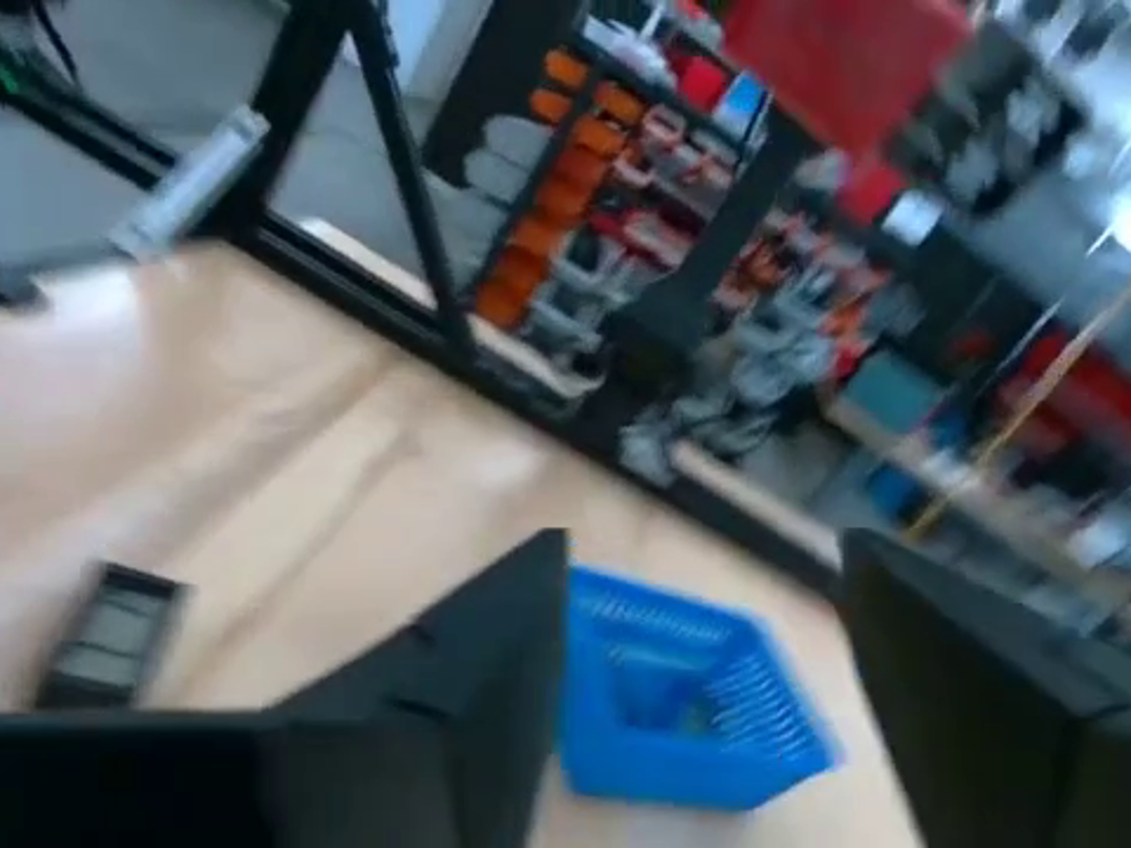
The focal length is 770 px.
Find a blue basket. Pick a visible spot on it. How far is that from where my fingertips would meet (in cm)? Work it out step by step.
Where the fingertips would meet: at (705, 559), depth ≈ 10.9 cm
Blue basket: at (670, 740), depth ≈ 35.6 cm
Ahead = object depth − fingertip depth = 35.6 − 10.9 = 24.7 cm
Right of the fingertips ≈ 0.8 cm
Down from the fingertips ≈ 12.7 cm
Distance = √(ahead² + right² + down²) = √(24.7² + 0.8² + 12.7²) = 27.8 cm
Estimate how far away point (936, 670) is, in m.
0.08
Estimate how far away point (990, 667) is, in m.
0.07
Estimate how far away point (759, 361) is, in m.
2.15
